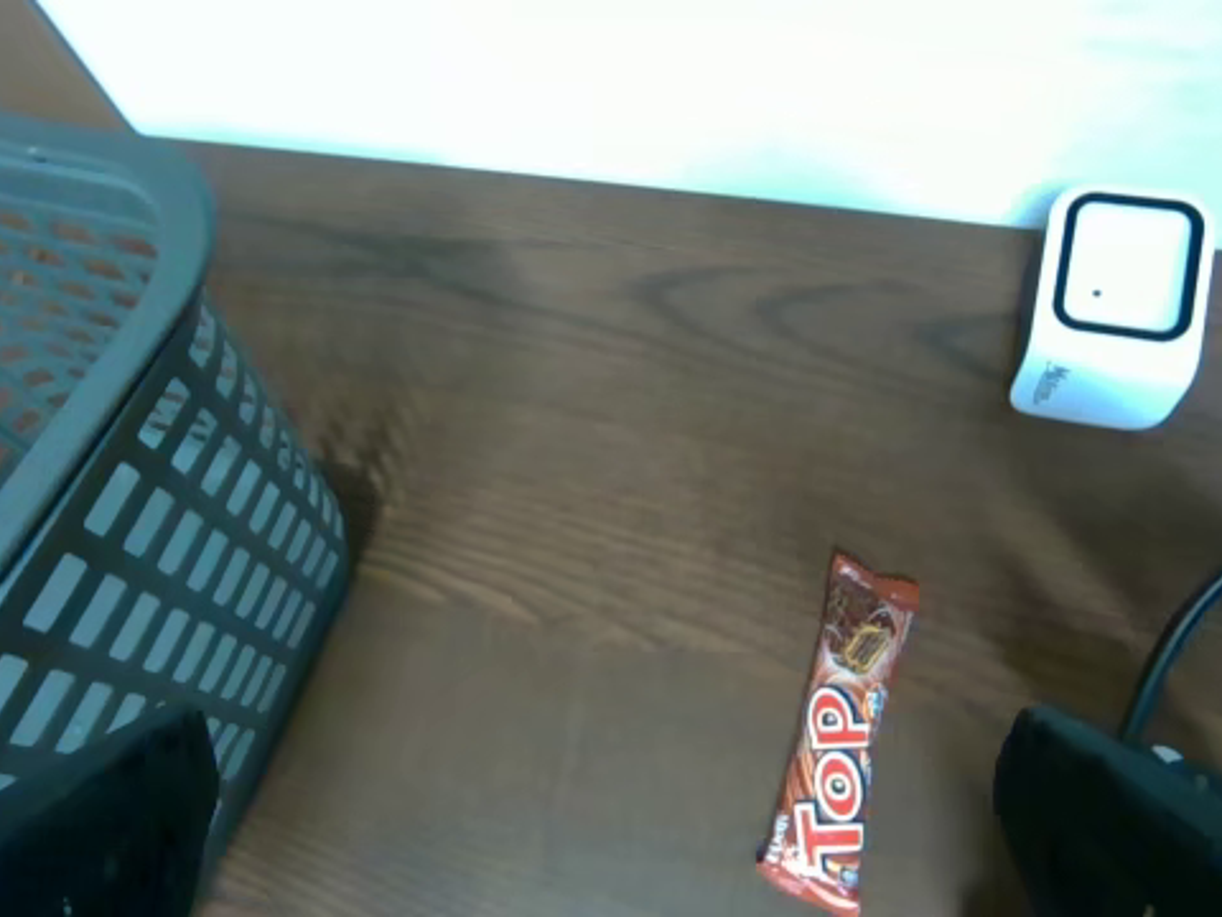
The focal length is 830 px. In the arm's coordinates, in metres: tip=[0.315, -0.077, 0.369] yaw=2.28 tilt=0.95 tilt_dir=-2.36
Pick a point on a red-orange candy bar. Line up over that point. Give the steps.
Red-orange candy bar: at (815, 836)
Where the gripper would land: (665, 867)
Error right in the picture ~ 0.076 m
Error up in the picture ~ 0.014 m
Picture right, in the arm's axes = (cos(yaw), sin(yaw)) = (cos(2.28), sin(2.28)) = (-0.651, 0.759)
Picture up, in the arm's axes = (-sin(yaw), cos(yaw)) = (-0.759, -0.651)
Move = error right * picture right + error up * picture up = 0.076 * (-0.651, 0.759) + 0.014 * (-0.759, -0.651) = (-0.060, 0.049) m
Goal = tip + move = (0.315, -0.077) + (-0.060, 0.049) = (0.255, -0.028) m
Length of the move = sqrt((-0.060)**2 + 0.049**2) = 0.077 m
Lined up already (within 0.02 m)? 0.077 >= 0.02, so no
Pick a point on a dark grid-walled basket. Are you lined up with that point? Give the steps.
Dark grid-walled basket: at (64, 526)
Where the gripper would land: (665, 867)
Error right in the picture ~ -0.183 m
Error up in the picture ~ 0.087 m
Picture right, in the arm's axes = (cos(yaw), sin(yaw)) = (cos(2.28), sin(2.28)) = (-0.651, 0.759)
Picture up, in the arm's axes = (-sin(yaw), cos(yaw)) = (-0.759, -0.651)
Move = error right * picture right + error up * picture up = -0.183 * (-0.651, 0.759) + 0.087 * (-0.759, -0.651) = (0.053, -0.196) m
Goal = tip + move = (0.315, -0.077) + (0.053, -0.196) = (0.368, -0.273) m
Length of the move = sqrt(0.053**2 + (-0.196)**2) = 0.203 m
Lined up (within 0.02 m)? 0.203 >= 0.02, so no
